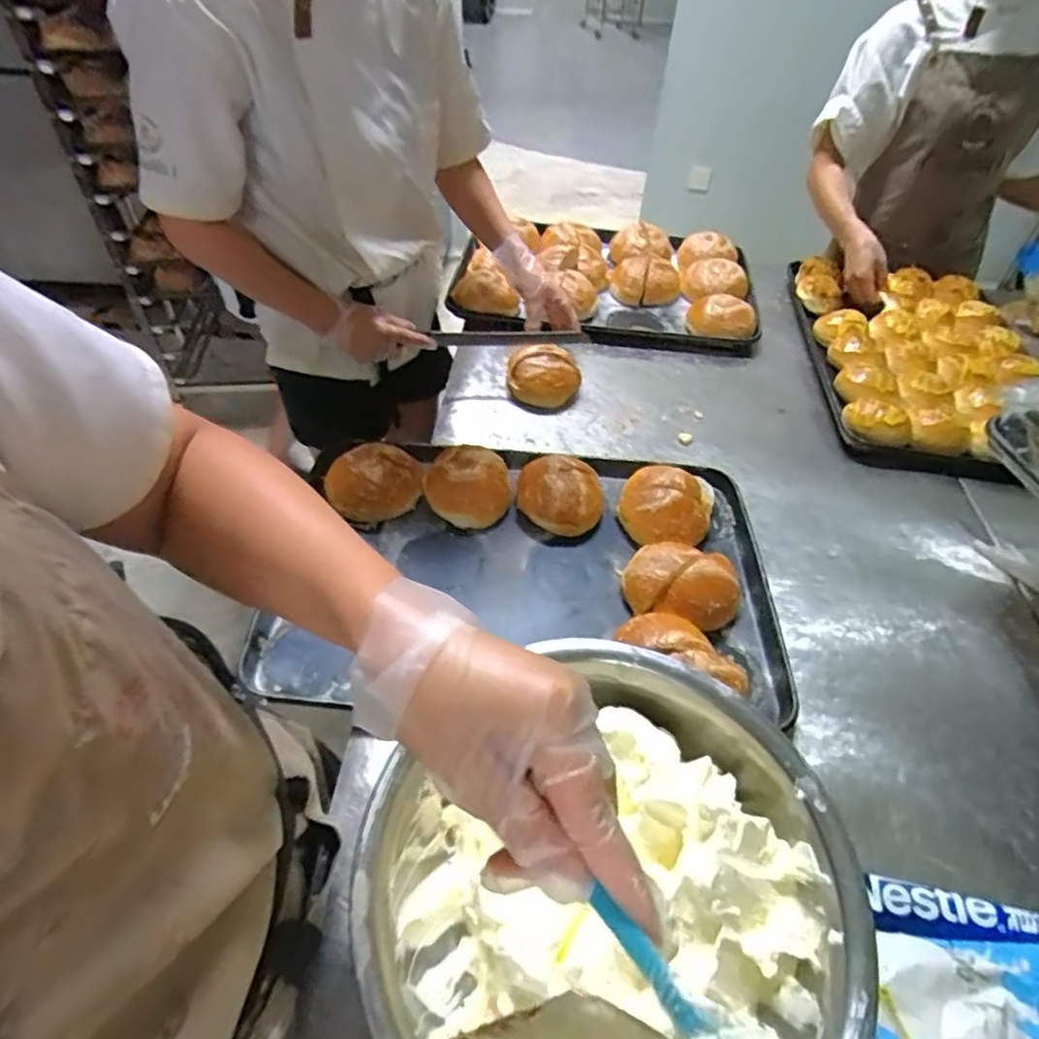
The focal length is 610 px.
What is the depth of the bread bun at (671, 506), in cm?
83.4
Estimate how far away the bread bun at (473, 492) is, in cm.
84.1
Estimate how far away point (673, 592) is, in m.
0.715
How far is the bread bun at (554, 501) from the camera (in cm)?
84.5
